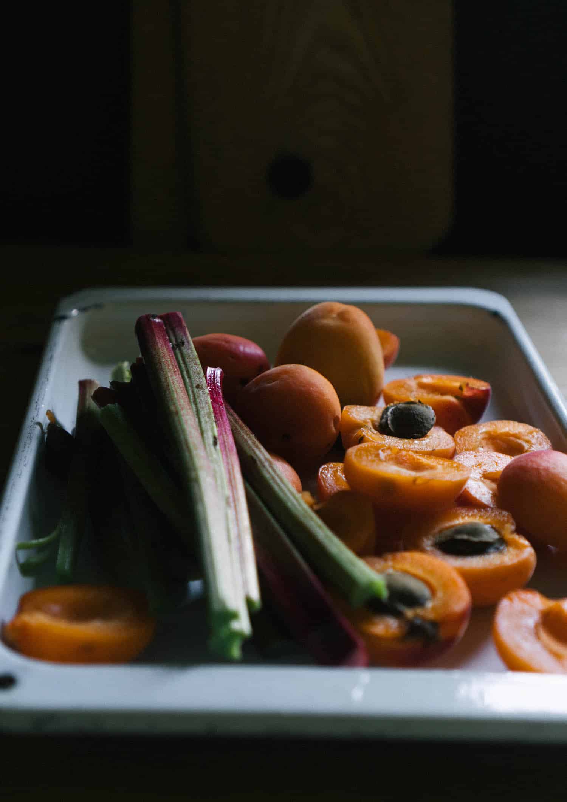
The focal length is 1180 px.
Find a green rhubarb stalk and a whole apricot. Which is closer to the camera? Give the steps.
Green rhubarb stalk: pixel (195, 488), depth ≈ 44.7 cm
Whole apricot: pixel (338, 350), depth ≈ 58.2 cm
Depths: 44.7 < 58.2
Answer: green rhubarb stalk
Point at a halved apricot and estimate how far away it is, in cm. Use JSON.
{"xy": [412, 610], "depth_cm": 42.8}
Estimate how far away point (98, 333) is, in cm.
66.0
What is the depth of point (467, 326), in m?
0.678
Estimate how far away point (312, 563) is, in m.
0.442
